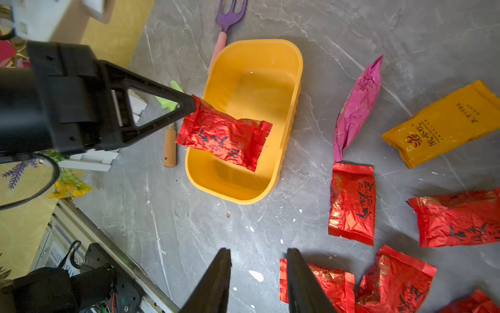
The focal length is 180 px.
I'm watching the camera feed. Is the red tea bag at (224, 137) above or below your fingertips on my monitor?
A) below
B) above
B
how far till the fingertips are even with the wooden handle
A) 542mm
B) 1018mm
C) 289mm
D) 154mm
C
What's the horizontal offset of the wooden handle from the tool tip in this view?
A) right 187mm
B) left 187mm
B
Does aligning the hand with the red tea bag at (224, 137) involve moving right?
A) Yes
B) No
B
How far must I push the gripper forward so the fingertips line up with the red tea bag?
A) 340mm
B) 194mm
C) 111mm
C
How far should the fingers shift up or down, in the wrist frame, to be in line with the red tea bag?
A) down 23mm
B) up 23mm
B
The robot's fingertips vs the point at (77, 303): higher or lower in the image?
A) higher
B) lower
A
